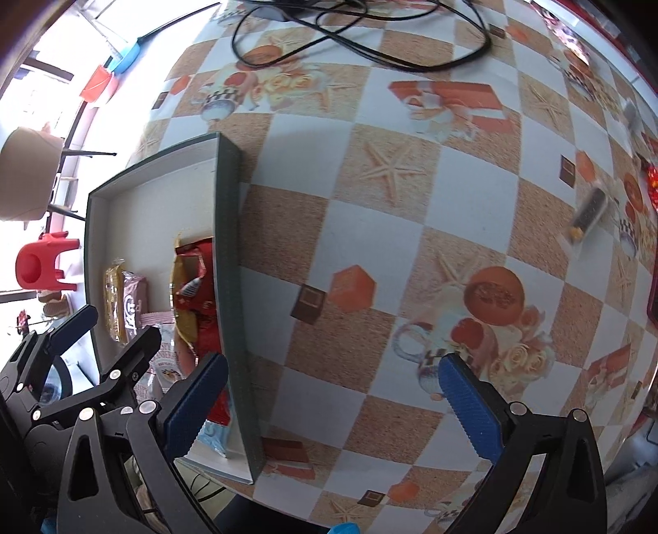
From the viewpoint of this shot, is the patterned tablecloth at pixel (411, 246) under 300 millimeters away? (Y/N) Y
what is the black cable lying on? the patterned tablecloth
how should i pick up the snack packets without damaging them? grip them gently by a sealed edge so the contents don't get crushed.
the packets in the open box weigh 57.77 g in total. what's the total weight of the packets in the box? 57.77 g
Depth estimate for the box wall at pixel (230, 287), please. 206 millimeters
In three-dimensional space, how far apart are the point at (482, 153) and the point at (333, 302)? 191 millimeters
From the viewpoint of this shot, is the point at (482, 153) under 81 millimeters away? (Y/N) N
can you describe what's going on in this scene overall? a table with a checkered, starfish and flower print cover fills most of the view, with a shallow box of shiny packets on the left and a black cable at the top. dark gripper jaws with blue pads reach in from the bottom, and a chair and a red plastic stool show in the background on the left.
